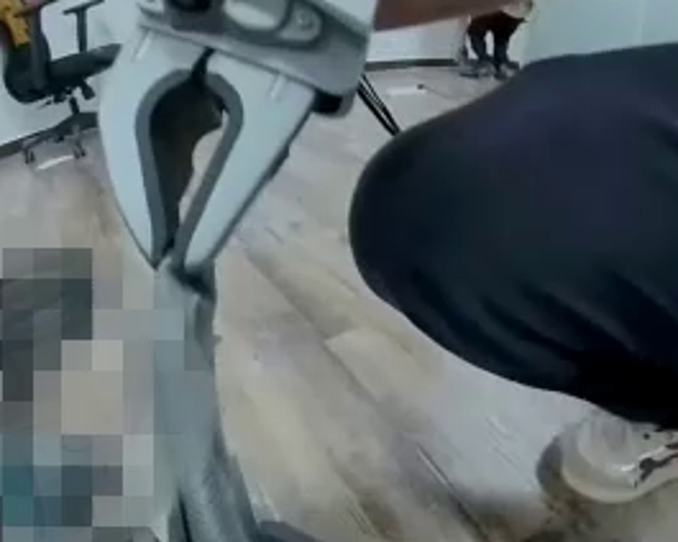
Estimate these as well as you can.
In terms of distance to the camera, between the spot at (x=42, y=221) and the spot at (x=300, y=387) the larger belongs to the spot at (x=42, y=221).
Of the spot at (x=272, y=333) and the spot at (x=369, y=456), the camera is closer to the spot at (x=369, y=456).
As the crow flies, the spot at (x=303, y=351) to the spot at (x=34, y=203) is 130 centimeters.
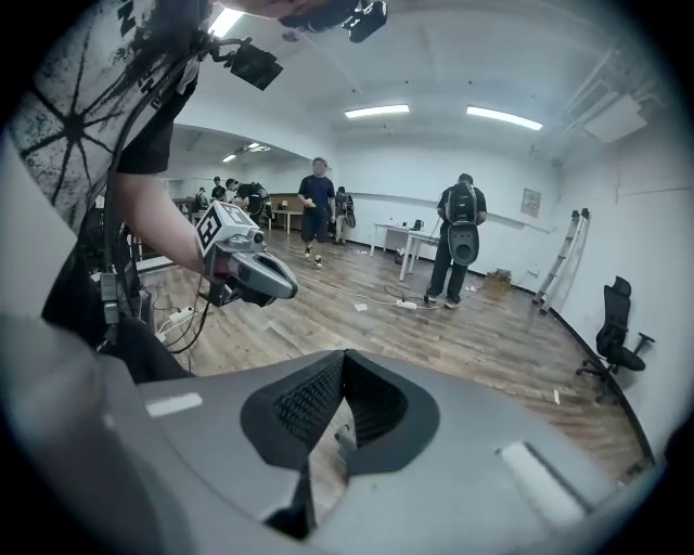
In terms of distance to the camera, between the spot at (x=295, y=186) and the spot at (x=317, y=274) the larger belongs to the spot at (x=295, y=186).
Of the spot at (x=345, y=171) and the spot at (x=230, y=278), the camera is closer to the spot at (x=230, y=278).
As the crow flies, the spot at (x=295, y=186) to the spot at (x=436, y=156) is 368 centimeters.
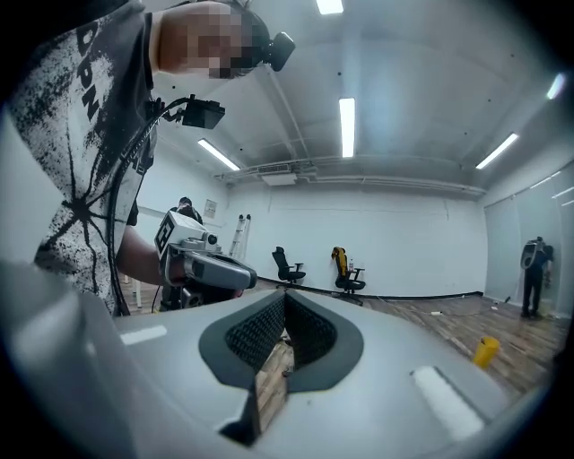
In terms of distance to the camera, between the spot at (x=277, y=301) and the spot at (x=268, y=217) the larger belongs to the spot at (x=268, y=217).
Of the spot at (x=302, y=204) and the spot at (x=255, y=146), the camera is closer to the spot at (x=255, y=146).
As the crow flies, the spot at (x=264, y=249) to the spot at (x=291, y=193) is 195 centimeters.
